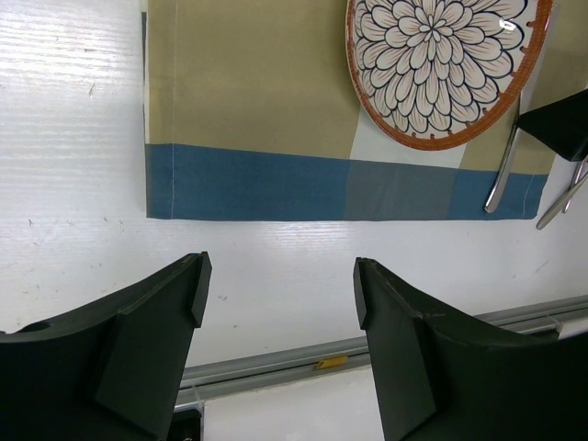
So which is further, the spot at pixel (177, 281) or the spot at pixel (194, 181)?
spot at pixel (194, 181)
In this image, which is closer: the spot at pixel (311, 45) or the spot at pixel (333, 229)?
spot at pixel (311, 45)
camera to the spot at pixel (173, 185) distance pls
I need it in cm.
29.1
